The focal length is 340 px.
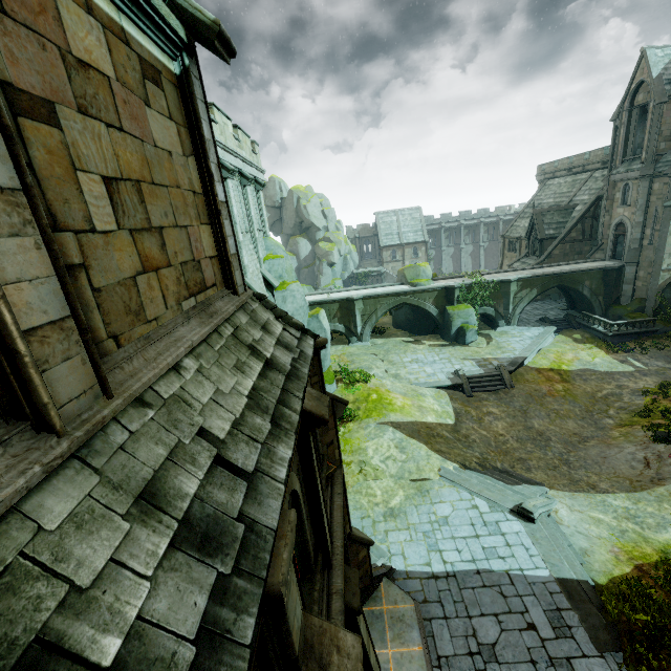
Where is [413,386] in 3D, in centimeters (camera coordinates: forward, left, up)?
(2391, -557, -362)

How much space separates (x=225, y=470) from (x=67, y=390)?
1445mm

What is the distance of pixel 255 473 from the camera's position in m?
3.35

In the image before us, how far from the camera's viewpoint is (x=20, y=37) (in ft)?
8.23

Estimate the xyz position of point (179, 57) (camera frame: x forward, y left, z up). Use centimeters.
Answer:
(505, 235, 419)

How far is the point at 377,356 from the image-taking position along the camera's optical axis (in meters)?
30.0

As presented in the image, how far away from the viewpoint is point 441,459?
1686 cm

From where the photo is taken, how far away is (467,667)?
919cm

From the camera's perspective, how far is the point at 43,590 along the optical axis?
5.60 feet

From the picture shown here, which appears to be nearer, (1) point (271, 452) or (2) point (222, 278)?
(1) point (271, 452)

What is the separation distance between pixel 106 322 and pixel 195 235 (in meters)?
2.51

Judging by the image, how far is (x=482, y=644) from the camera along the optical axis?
9.62 meters

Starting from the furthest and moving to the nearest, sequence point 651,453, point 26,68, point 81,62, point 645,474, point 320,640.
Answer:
point 651,453 → point 645,474 → point 320,640 → point 81,62 → point 26,68

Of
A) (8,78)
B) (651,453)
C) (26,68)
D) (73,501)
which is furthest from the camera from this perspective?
(651,453)

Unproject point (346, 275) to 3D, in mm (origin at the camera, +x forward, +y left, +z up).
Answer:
(62406, -2048, 11214)

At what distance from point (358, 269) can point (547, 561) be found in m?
55.3

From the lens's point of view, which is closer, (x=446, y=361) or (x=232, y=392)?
(x=232, y=392)

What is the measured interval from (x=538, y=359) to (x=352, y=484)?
20406mm

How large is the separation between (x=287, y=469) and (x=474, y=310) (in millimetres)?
31169

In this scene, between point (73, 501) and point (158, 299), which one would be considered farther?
point (158, 299)

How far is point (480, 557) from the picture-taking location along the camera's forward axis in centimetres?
1198

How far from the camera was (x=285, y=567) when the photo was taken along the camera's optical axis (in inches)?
105

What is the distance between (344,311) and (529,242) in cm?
2568
